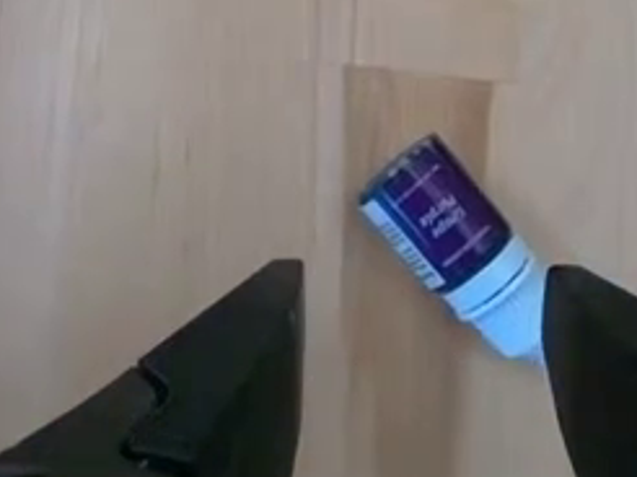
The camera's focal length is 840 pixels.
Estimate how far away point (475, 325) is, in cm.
15.0
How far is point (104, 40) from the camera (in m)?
0.15
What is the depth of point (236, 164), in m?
0.15
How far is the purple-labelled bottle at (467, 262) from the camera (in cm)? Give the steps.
True span: about 1.7 cm
Opposite edges: (433, 291), (509, 228)
Apparent span = sqrt((509 - 433)^2 + (291 - 228)^2) = 99 px
Depth = focal length * true span / apparent span = 840 * 1.7 / 99 = 14.4 cm
